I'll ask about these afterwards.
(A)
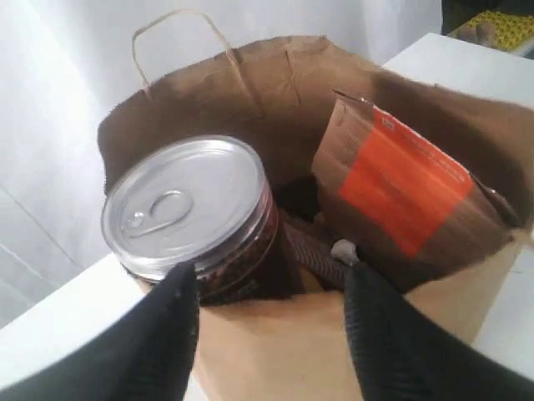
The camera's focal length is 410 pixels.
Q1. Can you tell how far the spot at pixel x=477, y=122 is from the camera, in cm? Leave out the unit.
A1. 22.4

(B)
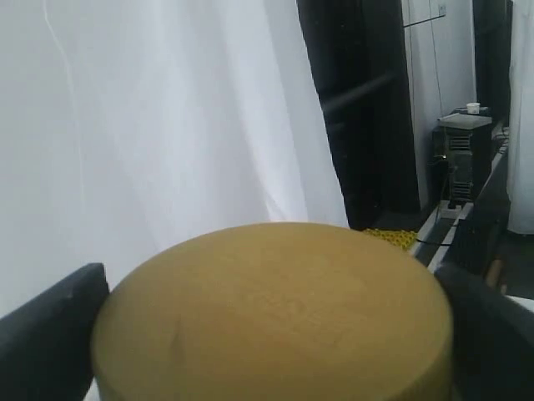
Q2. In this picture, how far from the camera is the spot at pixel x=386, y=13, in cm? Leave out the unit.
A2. 204.6

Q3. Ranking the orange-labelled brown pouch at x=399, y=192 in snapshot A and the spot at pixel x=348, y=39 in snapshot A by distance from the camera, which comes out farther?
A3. spot at pixel x=348, y=39 in snapshot A

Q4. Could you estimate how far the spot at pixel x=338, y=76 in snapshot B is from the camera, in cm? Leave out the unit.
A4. 219.4

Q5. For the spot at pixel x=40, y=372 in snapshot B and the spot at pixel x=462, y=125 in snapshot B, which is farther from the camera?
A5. spot at pixel x=462, y=125 in snapshot B

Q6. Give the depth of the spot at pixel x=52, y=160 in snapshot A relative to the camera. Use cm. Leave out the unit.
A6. 53.5

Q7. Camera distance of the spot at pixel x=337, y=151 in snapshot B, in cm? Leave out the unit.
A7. 248.1

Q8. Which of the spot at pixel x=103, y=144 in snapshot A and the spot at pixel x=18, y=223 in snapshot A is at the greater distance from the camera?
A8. spot at pixel x=18, y=223 in snapshot A

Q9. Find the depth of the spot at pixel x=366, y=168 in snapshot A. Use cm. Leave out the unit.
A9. 26.9

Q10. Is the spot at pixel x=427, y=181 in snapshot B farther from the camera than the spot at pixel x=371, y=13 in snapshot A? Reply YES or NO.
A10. YES

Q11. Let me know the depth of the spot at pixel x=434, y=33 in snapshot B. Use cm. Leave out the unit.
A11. 231.0

